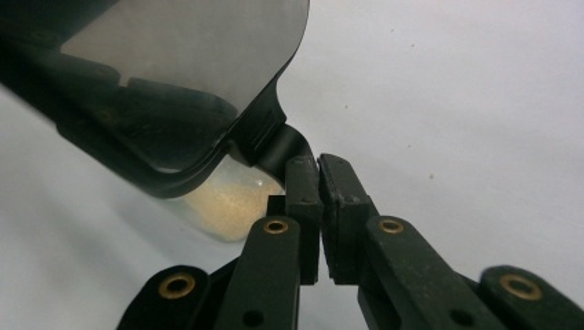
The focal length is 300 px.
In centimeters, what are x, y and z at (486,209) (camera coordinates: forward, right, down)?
(14.6, 9.6, 2.2)

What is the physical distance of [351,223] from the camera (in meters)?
0.074

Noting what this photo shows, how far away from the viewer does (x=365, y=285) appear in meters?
0.071

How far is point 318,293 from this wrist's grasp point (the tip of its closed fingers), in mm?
63

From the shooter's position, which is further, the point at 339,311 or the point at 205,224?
the point at 205,224

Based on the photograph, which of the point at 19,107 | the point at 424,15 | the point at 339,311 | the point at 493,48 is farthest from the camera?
the point at 19,107

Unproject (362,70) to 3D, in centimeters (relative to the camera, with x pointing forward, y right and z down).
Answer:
(20.9, 5.0, -6.6)

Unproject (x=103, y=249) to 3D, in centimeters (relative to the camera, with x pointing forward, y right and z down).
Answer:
(18.0, -11.4, 5.2)

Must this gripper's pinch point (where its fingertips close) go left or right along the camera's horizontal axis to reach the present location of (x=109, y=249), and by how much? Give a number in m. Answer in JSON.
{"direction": "left", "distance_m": 0.119}

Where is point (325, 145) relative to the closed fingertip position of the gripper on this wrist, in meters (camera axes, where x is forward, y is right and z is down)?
(0.072, 0.012, -0.019)

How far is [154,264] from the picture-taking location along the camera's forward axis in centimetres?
16.8

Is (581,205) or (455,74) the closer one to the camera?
(581,205)

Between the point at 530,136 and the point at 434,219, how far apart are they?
72 mm

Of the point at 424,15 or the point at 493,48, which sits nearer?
the point at 493,48

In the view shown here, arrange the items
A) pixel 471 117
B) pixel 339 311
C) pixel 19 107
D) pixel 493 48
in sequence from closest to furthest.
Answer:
pixel 339 311
pixel 471 117
pixel 493 48
pixel 19 107

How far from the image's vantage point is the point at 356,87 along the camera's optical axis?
202 mm

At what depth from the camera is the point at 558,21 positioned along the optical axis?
7.71 inches

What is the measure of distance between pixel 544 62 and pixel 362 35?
11.6 centimetres

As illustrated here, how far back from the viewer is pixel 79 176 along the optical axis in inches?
8.43

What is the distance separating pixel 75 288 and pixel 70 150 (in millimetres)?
111

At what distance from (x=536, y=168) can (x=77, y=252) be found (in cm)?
26.4

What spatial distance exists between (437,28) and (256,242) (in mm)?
222

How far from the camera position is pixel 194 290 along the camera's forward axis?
52 mm

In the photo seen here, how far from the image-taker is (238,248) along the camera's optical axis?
0.534 feet

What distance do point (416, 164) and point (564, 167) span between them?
0.069m

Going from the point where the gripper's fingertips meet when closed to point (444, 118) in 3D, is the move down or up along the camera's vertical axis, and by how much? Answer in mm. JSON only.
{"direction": "up", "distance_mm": 34}

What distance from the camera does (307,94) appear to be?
208mm
